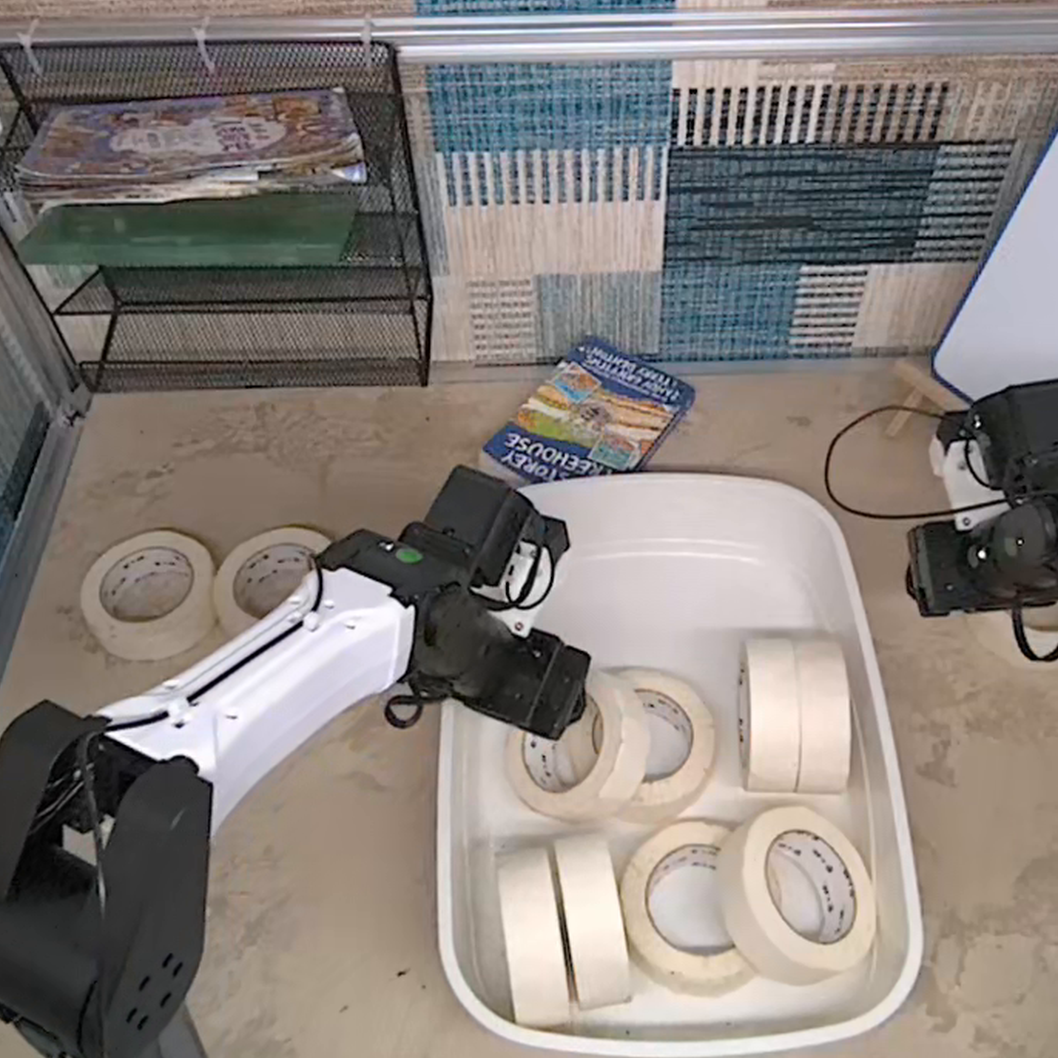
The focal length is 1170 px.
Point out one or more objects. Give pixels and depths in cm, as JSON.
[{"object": "black wire shelf rack", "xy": [298, 261], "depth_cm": 95.5}]
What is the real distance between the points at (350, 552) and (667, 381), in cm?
59.2
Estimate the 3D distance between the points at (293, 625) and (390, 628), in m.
0.06
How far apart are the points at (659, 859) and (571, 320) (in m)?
0.59
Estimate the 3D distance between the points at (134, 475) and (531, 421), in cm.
39.8
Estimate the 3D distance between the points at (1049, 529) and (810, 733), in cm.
25.8
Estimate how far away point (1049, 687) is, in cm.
100.3
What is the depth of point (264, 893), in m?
0.89
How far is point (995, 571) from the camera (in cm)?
79.5
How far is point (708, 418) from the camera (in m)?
1.20
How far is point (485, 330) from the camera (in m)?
1.24
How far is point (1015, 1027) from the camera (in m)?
0.82
